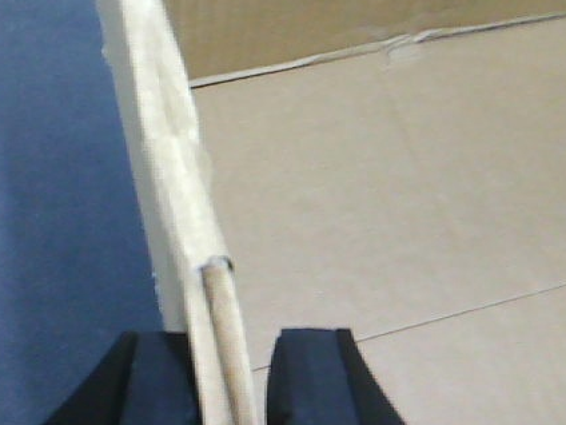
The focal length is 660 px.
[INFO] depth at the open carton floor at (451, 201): 33.6 centimetres
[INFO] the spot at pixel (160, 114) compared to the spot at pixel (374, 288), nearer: The spot at pixel (160, 114)
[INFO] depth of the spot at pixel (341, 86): 35.0 centimetres
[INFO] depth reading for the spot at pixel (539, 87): 37.3 centimetres
